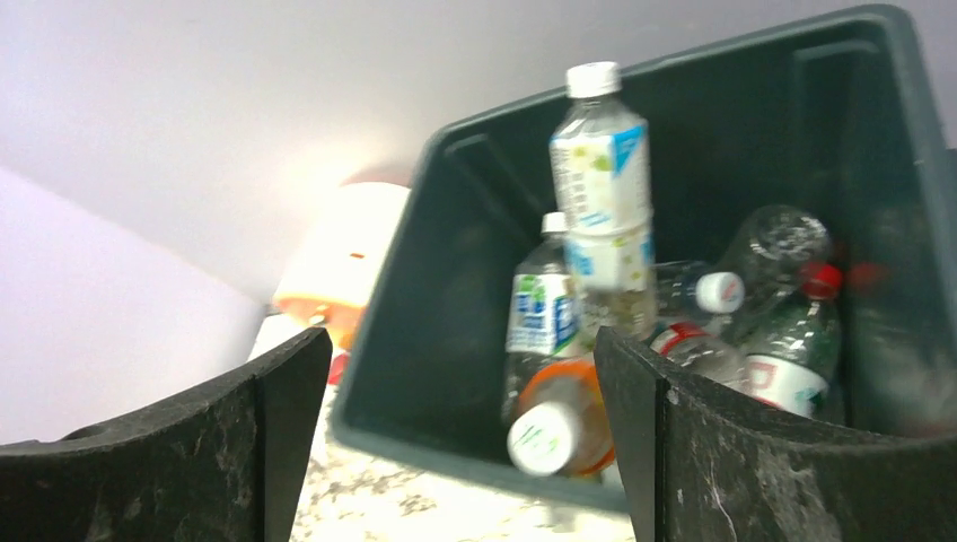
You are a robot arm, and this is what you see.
**Position of the blue label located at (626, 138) w.r.t. the fingertips, camera axes x right, y down, z forward, in meters.**
0.100, -0.106, 0.164

**Could you estimate how far the bottle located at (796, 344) is from the gripper's fingertips in each direction? Please give signed x, y, z in meters, where the axes are x right, y down, z forward.**
0.258, 0.038, 0.239

